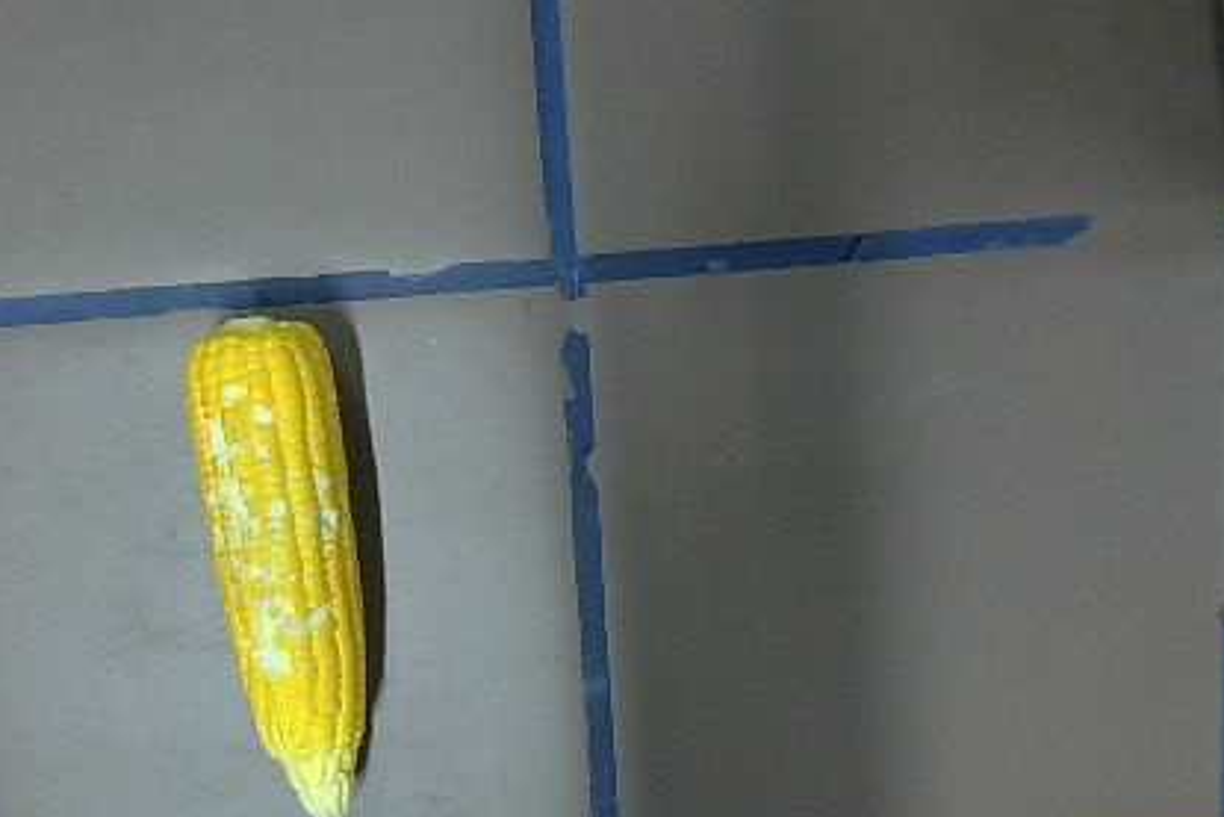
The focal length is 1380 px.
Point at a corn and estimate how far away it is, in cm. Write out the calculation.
Location: (261, 390)
Opposite edges: (220, 580), (355, 562)
Apparent size = √((355 − 220)² + (580 − 562)²) = 136 px
Actual size ≈ 4.4 cm
Depth = focal length × actual size ÷ apparent size = 1380 × 4.4 ÷ 136 = 44.6 cm
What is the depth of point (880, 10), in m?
0.46
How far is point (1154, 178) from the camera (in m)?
0.47
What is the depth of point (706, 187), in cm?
47.2
